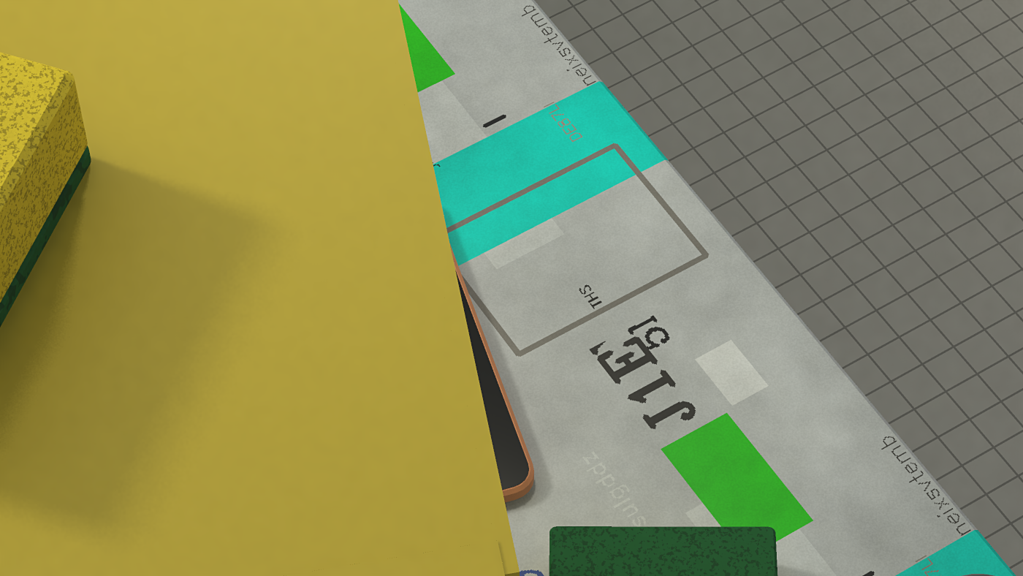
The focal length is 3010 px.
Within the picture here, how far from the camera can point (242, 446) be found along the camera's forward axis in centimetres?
70.4

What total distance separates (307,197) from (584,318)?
0.50 m

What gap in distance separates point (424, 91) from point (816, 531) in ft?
0.90

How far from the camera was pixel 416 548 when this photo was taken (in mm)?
687

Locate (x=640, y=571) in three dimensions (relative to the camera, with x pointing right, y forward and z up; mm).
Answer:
(49, 1137, -107)

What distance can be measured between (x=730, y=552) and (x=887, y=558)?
0.07 m

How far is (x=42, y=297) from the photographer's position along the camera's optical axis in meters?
0.73

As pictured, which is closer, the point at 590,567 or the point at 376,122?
the point at 376,122

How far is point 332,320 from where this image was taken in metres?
0.72

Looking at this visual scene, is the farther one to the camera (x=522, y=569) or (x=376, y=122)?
(x=522, y=569)

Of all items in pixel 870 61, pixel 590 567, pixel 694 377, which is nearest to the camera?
pixel 590 567

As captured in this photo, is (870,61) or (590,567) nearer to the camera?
(590,567)

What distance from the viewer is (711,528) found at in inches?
45.17

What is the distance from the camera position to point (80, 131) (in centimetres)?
73.8

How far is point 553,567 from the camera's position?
44.81 inches

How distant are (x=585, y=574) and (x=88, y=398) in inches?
17.75

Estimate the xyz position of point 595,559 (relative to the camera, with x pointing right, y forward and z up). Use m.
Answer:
(0.032, 1.140, -0.103)

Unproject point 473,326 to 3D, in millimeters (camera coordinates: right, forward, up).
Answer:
(-16, 1226, -16)

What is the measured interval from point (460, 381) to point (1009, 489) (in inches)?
59.33

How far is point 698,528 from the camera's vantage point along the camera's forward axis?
3.765 ft

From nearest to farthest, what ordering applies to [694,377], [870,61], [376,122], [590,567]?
[376,122]
[590,567]
[694,377]
[870,61]

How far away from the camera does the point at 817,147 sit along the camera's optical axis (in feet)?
7.72

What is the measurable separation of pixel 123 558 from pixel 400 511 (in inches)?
2.52
